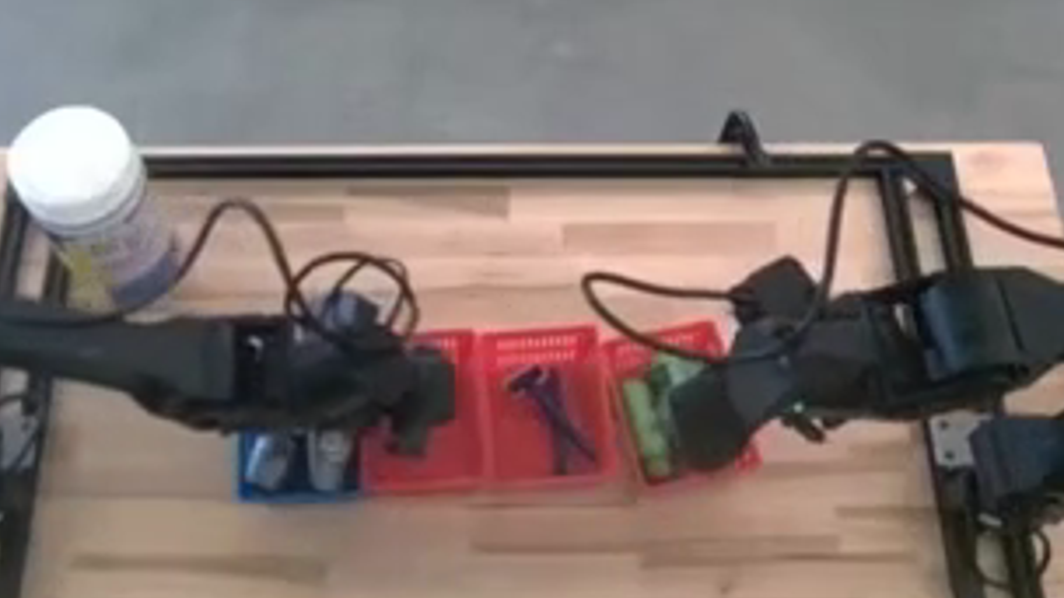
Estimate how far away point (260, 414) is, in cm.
78.9
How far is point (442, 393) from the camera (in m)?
0.873
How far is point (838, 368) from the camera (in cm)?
66.1
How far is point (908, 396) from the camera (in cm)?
64.9
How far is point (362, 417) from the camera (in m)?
0.906
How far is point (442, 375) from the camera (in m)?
0.874
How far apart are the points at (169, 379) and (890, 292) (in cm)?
46.9
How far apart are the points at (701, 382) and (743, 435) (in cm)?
4.7
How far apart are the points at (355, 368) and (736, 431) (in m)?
0.268
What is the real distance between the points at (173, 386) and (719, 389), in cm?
37.2
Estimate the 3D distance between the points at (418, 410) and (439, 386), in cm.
2.7
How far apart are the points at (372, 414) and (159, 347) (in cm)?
20.6
